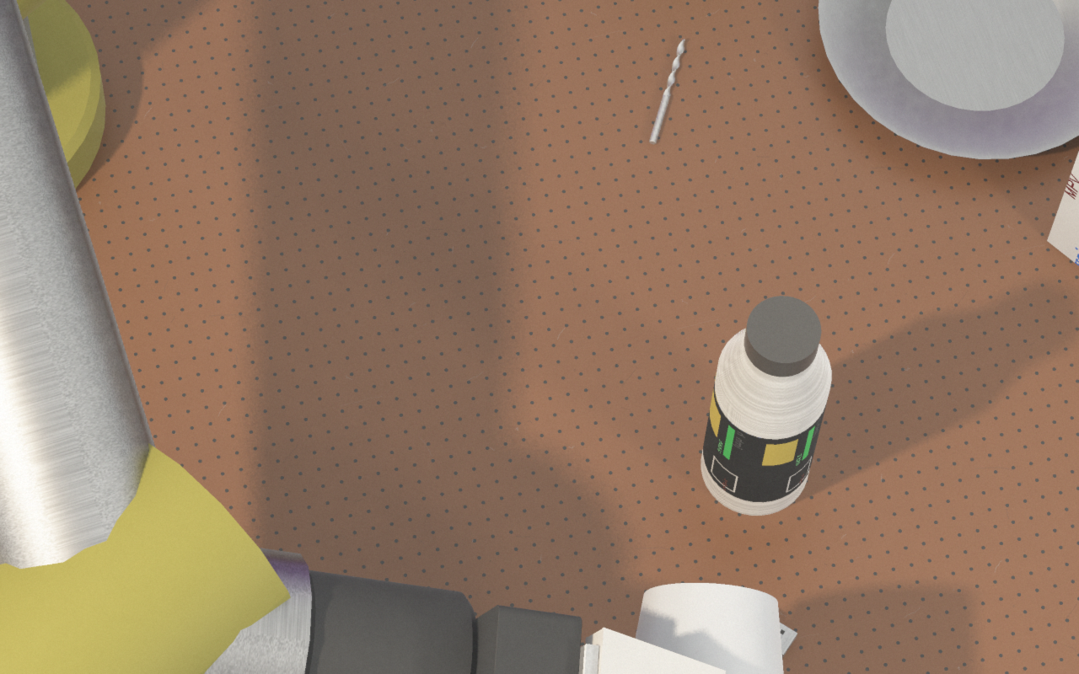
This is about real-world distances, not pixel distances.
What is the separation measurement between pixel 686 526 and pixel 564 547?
0.177ft

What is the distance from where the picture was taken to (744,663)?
1335 millimetres

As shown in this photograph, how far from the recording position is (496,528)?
148.1cm

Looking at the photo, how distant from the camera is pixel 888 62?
158.0 cm

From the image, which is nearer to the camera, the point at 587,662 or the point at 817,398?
the point at 587,662

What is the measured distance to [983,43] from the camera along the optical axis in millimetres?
1588

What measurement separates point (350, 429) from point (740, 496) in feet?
0.569

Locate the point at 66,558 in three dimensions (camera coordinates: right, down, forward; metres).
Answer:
(-0.172, 0.081, 1.251)

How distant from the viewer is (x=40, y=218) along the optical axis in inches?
49.44

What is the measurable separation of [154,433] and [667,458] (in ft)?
0.734

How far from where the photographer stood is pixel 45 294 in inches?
49.31

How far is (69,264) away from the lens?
4.140ft

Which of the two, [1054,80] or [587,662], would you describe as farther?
[1054,80]

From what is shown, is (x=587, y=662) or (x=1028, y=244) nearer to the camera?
(x=587, y=662)

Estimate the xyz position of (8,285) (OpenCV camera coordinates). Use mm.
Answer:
(-193, -19, 1247)

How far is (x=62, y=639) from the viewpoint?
1236 millimetres

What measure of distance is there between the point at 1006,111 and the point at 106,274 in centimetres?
41.5
